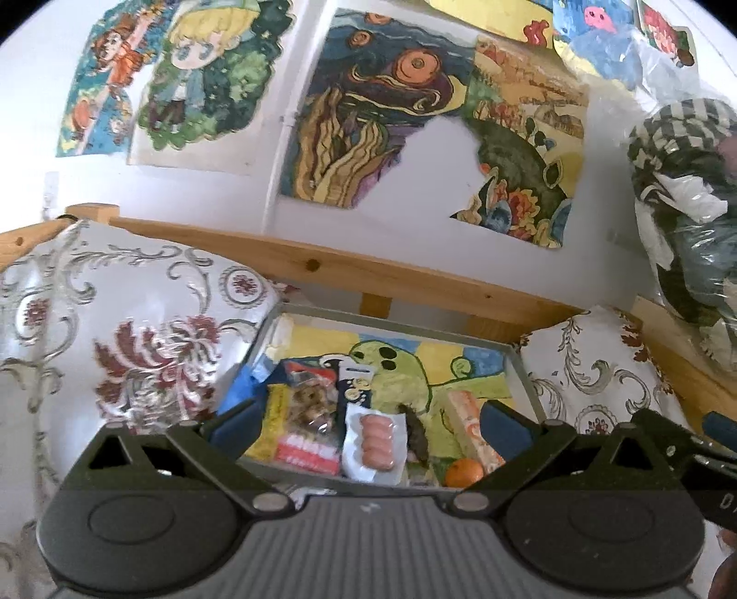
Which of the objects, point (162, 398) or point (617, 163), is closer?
point (162, 398)

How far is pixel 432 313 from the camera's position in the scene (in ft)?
1.793

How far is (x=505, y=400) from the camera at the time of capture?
436 millimetres

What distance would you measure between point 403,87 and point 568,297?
51.4 cm

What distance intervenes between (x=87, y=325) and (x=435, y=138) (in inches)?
22.05

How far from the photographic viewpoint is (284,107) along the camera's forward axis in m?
0.470

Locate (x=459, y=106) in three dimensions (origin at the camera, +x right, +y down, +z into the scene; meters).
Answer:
(0.150, -0.365, 0.488)

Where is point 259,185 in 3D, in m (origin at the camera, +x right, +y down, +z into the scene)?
(-0.186, -0.223, 0.513)

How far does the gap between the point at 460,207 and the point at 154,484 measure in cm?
58.4

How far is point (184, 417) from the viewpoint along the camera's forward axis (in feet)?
0.933

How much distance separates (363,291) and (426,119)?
31.3 centimetres

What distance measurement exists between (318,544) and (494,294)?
0.542 metres

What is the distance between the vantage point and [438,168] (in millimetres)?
529

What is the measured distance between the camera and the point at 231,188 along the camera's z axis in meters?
0.510

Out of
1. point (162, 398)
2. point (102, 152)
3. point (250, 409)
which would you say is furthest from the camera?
point (102, 152)

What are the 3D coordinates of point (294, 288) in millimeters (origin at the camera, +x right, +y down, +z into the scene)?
(-118, -49, 514)

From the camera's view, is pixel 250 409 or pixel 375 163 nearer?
pixel 250 409

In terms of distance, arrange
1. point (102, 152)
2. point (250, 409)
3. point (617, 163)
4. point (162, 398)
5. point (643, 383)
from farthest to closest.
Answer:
point (617, 163)
point (102, 152)
point (643, 383)
point (162, 398)
point (250, 409)

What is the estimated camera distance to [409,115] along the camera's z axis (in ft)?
1.616

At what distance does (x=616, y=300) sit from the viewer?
629 millimetres

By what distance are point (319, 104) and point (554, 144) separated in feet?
1.415

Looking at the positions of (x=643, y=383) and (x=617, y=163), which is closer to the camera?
(x=643, y=383)

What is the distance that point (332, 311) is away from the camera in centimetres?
48.2
